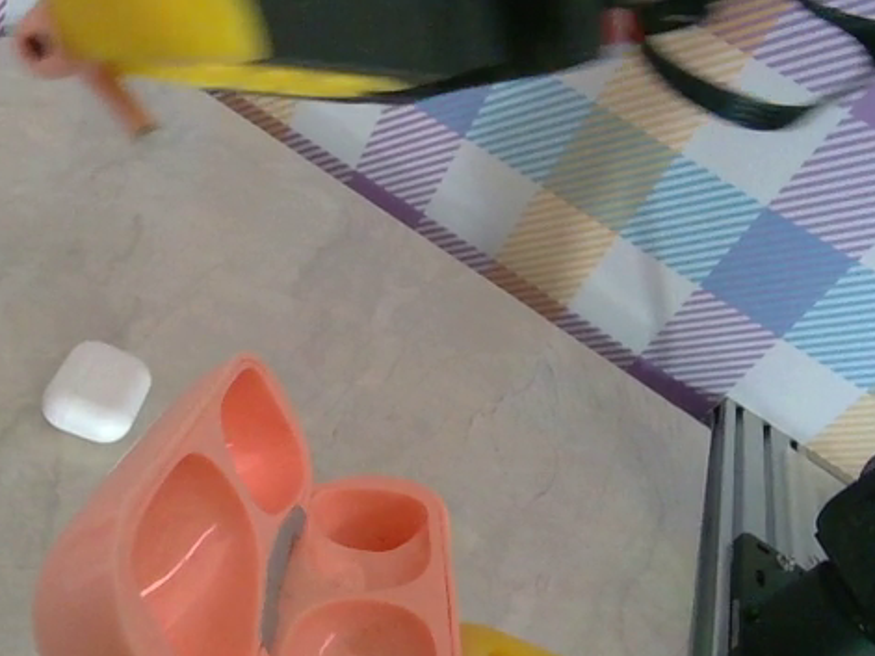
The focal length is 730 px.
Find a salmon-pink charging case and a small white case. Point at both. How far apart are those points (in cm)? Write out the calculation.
Salmon-pink charging case: at (236, 603), depth ≈ 7.3 cm
Small white case: at (91, 402), depth ≈ 35.5 cm
Difference across the image ≈ 11.4 cm
Depth difference = 35.5 − 7.3 = 28.2 cm
Distance = √(difference across the image² + depth difference²) = √(11.4² + 28.2²) = 30.4 cm
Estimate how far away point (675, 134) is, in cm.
63.4
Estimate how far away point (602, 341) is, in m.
0.740
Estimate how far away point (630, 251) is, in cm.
69.2
